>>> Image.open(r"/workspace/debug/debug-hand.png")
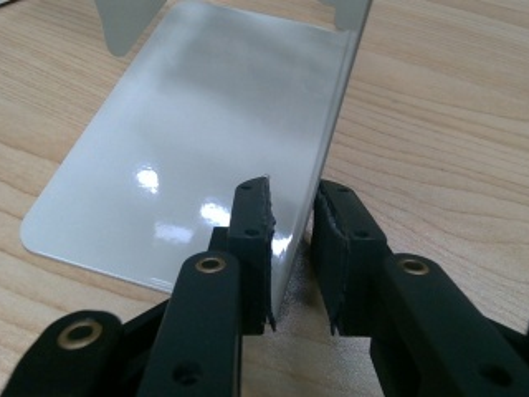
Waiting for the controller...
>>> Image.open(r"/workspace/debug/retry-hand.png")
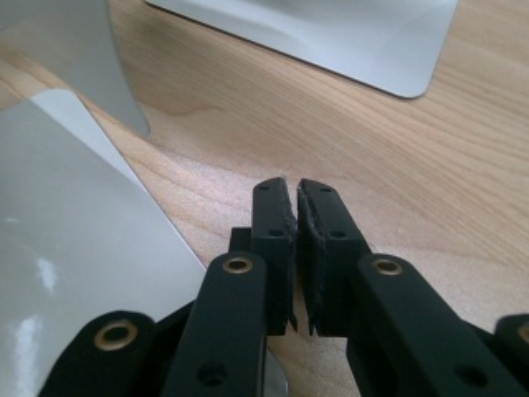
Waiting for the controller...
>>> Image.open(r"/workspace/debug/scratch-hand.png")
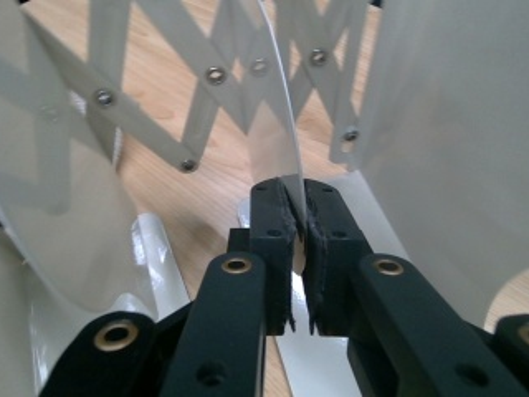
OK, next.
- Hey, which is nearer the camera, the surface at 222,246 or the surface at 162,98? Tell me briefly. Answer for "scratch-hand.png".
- The surface at 222,246, it seems.
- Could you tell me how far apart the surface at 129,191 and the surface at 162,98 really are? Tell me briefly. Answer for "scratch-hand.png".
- Looks like 9.5 cm.
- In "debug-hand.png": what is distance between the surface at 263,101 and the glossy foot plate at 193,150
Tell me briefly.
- They're about 3.5 cm apart.
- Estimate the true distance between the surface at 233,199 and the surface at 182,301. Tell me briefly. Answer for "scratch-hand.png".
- I get 7.2 cm.
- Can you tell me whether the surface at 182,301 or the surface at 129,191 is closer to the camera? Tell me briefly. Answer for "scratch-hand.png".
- It's the surface at 182,301.
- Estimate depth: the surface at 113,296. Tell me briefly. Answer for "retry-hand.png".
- That's 10.1 cm.
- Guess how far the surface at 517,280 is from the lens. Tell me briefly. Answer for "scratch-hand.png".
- 19.3 cm or so.
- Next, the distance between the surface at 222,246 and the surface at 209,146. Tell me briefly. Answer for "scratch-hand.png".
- About 8.4 cm apart.
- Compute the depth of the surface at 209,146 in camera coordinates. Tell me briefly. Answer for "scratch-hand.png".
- Roughly 26.2 cm.
